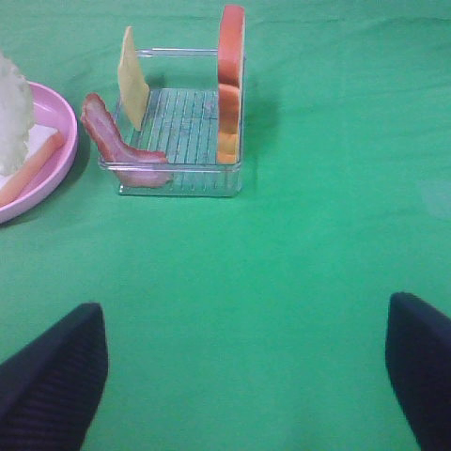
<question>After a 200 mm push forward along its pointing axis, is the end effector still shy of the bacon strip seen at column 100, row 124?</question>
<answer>Yes.</answer>
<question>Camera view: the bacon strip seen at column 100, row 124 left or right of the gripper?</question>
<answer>The bacon strip seen at column 100, row 124? left.</answer>
